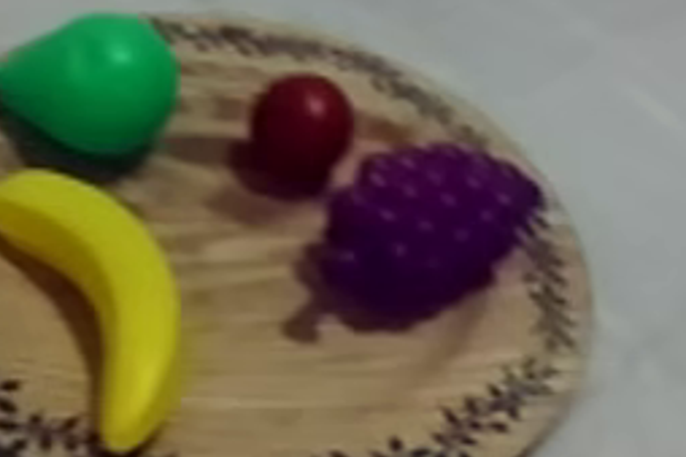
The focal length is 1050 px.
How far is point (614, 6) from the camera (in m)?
0.700
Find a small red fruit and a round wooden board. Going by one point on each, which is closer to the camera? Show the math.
Small red fruit: pixel (303, 117), depth ~ 47.3 cm
Round wooden board: pixel (390, 415), depth ~ 40.5 cm
Compare the depths: 40.5 < 47.3
Closer to the camera: round wooden board
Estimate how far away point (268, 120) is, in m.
0.477
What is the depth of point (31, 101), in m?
0.470
